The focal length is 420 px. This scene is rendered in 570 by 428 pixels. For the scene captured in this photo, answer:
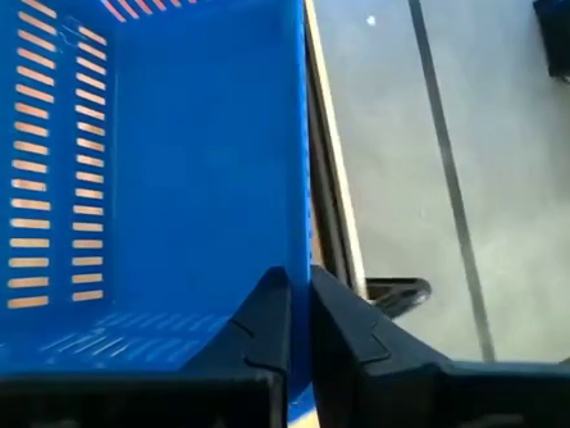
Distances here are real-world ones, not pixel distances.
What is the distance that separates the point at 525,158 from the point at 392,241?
41.03 inches

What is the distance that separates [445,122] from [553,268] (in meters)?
0.951

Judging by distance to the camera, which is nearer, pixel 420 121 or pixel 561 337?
pixel 420 121

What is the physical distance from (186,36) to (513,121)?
229.0cm

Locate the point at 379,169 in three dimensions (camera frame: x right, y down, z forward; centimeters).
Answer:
(34.9, -16.5, 157.7)

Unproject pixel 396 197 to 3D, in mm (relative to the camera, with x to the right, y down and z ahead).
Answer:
(416, -60, 1601)

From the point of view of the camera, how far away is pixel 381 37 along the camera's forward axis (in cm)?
170.8

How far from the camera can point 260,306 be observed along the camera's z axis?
0.261 ft

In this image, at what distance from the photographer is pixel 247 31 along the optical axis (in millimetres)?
170

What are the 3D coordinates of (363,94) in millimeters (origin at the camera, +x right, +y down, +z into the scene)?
(292, -454, 1599)

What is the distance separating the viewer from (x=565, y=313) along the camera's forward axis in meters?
2.113

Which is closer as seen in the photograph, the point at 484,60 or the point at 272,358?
the point at 272,358

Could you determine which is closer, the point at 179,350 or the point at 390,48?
the point at 179,350

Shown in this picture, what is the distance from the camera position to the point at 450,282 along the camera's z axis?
169.5 centimetres

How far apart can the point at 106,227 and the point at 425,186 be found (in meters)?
1.660

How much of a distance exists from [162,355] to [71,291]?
5.0 centimetres

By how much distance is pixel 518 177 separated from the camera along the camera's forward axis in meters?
2.066

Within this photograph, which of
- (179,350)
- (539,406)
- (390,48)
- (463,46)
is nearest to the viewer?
(539,406)

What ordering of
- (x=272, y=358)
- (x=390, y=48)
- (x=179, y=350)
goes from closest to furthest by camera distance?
(x=272, y=358)
(x=179, y=350)
(x=390, y=48)

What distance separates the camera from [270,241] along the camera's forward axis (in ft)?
0.518

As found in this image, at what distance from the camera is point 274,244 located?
158mm

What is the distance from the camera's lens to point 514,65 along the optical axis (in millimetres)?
2206

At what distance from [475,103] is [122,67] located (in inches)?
81.89
